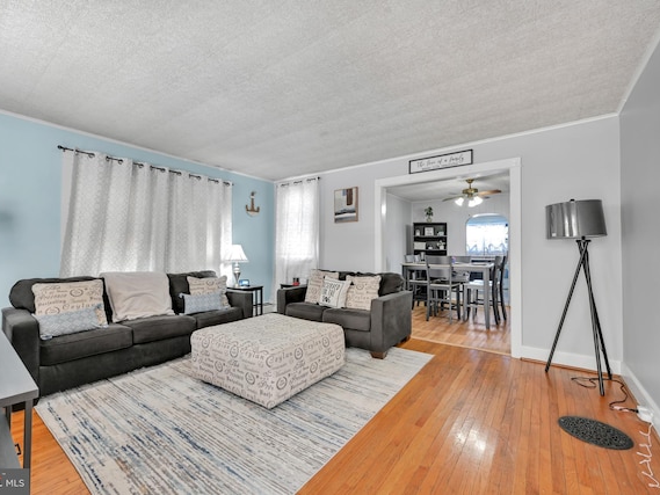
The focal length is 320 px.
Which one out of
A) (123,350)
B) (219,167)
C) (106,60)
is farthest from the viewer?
(219,167)

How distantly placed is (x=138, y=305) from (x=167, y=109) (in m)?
1.96

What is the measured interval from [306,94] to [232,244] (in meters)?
3.04

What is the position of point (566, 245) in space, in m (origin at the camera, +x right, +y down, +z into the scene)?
(2.37, -0.03, 3.30)

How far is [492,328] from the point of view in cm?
485

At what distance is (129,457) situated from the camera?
5.55 ft

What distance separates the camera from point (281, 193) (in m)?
5.62

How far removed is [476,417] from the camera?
7.27 feet

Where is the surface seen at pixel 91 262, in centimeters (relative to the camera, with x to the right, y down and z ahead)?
(-267, 17, 349)

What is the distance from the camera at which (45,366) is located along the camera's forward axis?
2326 mm

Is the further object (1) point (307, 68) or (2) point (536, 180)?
(2) point (536, 180)

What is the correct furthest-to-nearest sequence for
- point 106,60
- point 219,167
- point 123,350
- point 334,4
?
1. point 219,167
2. point 123,350
3. point 106,60
4. point 334,4

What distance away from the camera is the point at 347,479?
160 cm

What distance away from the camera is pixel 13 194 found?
2.99 meters

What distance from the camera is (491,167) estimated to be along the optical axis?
371 centimetres

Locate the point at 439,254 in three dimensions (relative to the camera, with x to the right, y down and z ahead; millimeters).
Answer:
(2718, 170, 8139)

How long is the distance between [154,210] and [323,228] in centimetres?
247

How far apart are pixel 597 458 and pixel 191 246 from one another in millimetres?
4437

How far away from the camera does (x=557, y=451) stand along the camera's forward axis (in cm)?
186

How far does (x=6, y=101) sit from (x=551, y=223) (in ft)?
16.4

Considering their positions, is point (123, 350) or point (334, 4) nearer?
point (334, 4)

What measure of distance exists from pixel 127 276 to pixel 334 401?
8.38 feet

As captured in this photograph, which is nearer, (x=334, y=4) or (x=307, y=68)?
(x=334, y=4)
